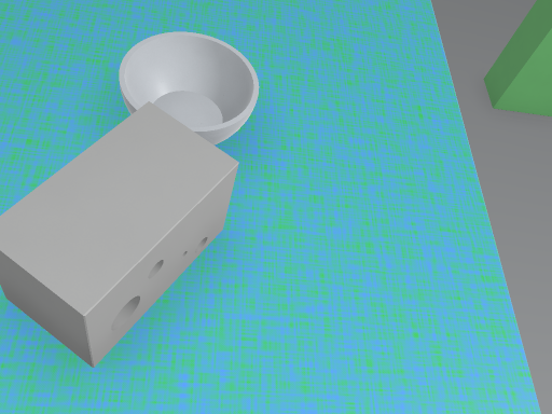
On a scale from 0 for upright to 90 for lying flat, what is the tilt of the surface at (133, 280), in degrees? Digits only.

0

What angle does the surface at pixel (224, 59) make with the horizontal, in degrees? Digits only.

77

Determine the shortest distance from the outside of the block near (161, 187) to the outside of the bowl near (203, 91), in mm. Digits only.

10

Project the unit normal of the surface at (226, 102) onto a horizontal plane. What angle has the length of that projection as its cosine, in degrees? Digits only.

36

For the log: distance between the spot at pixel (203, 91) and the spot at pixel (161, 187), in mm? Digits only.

139

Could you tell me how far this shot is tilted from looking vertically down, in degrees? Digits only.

36

